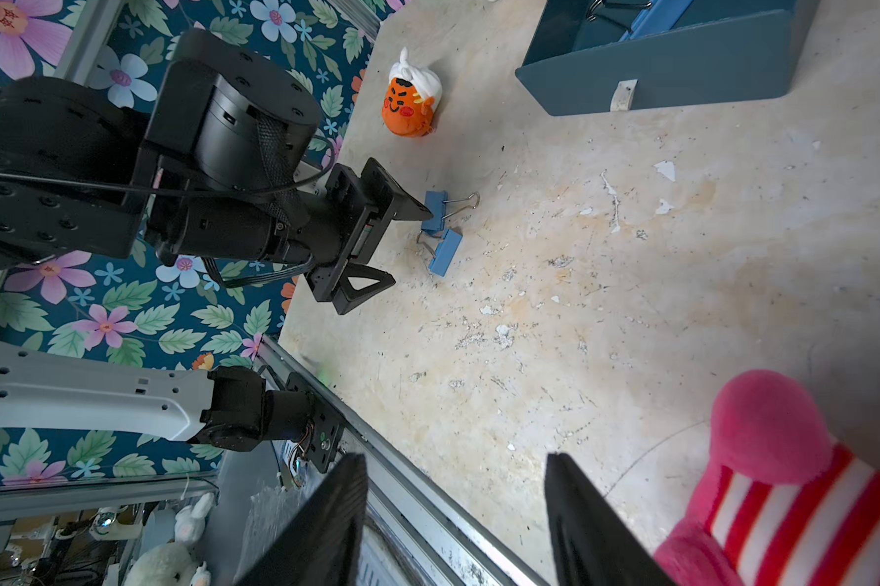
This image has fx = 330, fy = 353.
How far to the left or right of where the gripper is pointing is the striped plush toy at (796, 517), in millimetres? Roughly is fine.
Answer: right 131 mm
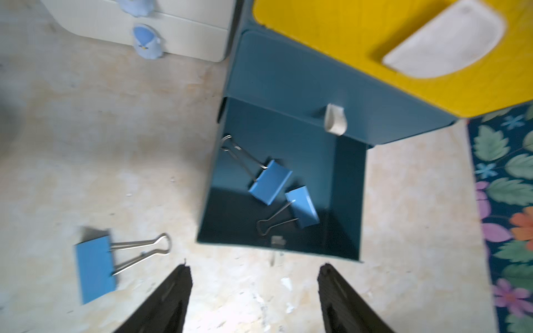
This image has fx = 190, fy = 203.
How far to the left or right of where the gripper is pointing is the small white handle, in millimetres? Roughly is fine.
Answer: right 64 mm
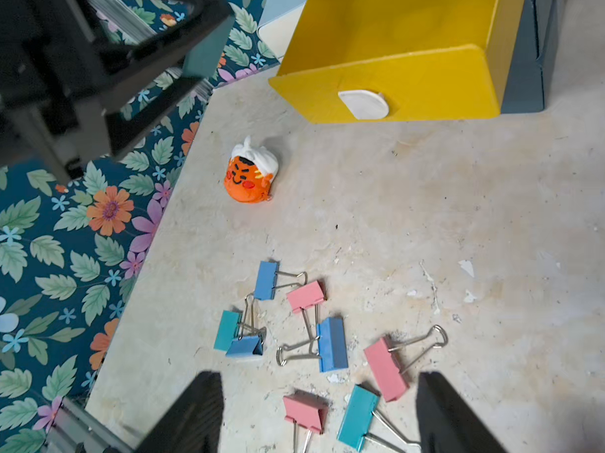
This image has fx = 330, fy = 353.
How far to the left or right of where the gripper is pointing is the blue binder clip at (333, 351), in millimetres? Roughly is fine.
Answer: right 20 mm
